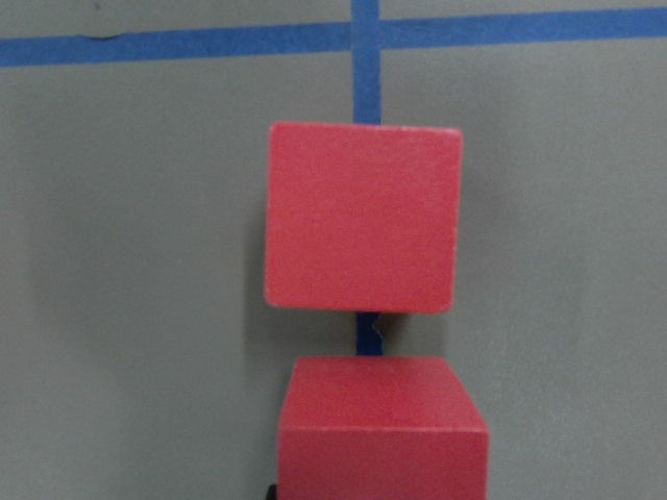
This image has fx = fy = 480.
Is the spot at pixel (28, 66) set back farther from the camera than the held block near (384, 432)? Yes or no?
Yes
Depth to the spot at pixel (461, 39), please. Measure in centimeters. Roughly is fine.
17
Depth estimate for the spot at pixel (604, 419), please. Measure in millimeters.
181
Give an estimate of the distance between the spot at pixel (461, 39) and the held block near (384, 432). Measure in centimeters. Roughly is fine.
13
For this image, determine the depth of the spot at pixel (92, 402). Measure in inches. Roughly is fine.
8
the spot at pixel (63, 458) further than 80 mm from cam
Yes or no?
Yes
